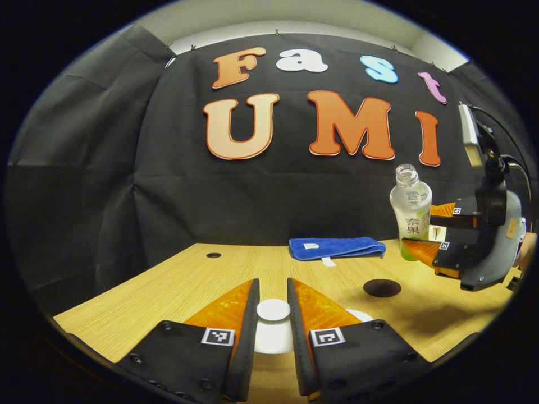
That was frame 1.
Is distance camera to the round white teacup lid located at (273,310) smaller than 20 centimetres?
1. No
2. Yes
2.
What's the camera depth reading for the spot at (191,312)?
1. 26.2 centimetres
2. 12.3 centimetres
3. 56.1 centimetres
1.
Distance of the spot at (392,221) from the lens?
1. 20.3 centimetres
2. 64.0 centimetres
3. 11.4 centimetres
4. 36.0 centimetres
2.
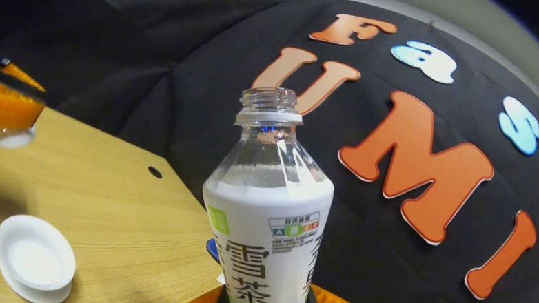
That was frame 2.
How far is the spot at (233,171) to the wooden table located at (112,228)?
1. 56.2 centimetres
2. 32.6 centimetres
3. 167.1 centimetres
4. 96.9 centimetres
2.
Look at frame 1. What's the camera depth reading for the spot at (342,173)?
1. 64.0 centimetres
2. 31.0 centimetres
1.
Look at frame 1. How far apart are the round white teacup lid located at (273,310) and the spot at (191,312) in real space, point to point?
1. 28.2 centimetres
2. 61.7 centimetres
1.
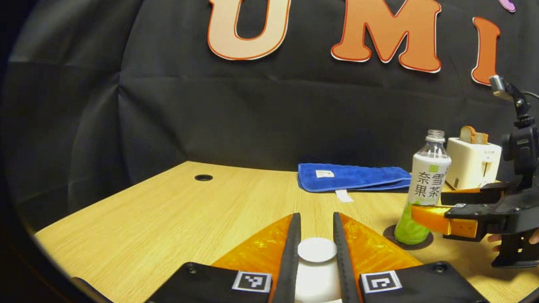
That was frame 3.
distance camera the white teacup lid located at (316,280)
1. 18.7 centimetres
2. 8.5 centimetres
2.
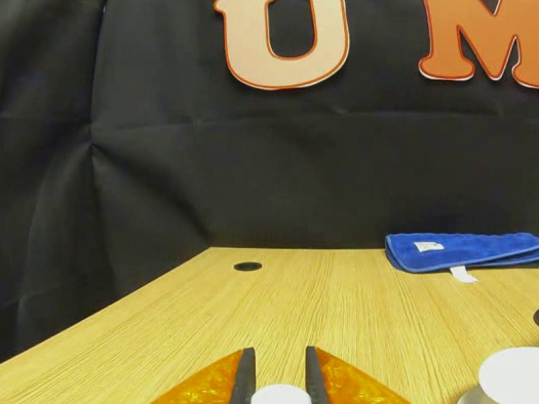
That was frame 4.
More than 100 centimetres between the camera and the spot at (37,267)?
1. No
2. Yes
1.
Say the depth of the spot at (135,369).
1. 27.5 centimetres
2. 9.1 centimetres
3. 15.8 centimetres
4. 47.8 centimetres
1.
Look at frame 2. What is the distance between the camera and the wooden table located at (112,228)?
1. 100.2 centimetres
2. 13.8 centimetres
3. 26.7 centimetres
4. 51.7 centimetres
3.
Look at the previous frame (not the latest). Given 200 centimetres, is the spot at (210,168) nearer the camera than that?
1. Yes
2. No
1.
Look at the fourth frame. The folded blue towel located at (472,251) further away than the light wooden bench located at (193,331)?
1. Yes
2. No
1.
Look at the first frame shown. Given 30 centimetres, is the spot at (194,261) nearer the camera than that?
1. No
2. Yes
1.
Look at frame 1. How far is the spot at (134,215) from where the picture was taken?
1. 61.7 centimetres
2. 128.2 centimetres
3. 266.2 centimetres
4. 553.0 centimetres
1.
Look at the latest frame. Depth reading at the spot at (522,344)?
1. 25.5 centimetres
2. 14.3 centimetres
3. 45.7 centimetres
1.
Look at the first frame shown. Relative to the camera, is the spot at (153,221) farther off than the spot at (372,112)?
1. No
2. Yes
2.
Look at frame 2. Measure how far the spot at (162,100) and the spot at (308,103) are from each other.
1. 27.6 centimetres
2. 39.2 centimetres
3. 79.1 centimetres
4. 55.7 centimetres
4.
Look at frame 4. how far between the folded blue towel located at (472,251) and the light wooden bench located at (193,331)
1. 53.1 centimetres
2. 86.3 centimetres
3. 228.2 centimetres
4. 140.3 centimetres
1.
